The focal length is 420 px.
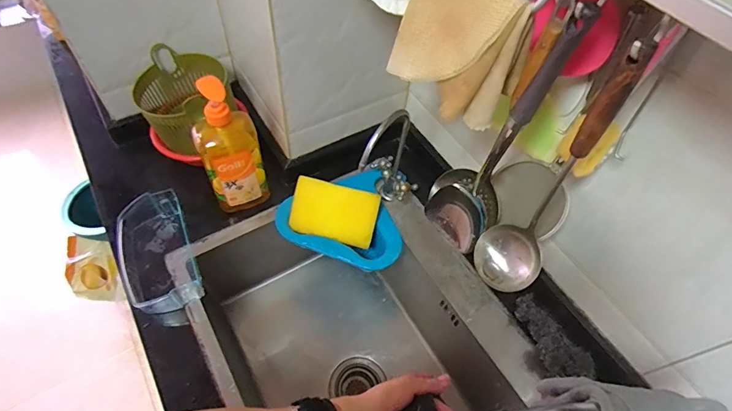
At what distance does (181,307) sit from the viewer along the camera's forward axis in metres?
0.666

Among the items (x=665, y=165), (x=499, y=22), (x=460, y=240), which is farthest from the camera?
(x=460, y=240)

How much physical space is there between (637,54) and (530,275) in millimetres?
308

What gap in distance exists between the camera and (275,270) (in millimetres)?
875

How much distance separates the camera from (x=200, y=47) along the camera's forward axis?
0.805 meters

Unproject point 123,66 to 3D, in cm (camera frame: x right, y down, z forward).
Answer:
(-44.4, -25.4, 76.5)

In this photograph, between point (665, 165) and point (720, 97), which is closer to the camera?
point (720, 97)

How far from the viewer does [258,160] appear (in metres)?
0.691

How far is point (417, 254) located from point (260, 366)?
385mm

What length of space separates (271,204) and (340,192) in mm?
146

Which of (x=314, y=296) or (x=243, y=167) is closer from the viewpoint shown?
(x=243, y=167)

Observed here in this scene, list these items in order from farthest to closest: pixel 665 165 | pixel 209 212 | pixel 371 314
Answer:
pixel 371 314 > pixel 209 212 > pixel 665 165

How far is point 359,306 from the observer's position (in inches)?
34.71

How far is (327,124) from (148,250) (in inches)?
15.00

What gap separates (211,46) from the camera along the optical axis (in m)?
0.814

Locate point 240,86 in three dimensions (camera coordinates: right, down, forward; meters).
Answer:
(-0.273, -0.258, 0.905)

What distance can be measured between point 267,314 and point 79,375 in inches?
37.35

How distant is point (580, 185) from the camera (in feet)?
1.827

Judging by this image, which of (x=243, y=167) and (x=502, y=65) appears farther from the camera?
(x=243, y=167)

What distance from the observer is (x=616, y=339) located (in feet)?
2.003

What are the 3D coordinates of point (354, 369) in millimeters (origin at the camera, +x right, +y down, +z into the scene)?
(-23, 316, 807)

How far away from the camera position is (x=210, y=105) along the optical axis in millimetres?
602

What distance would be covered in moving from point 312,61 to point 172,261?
40.4 centimetres
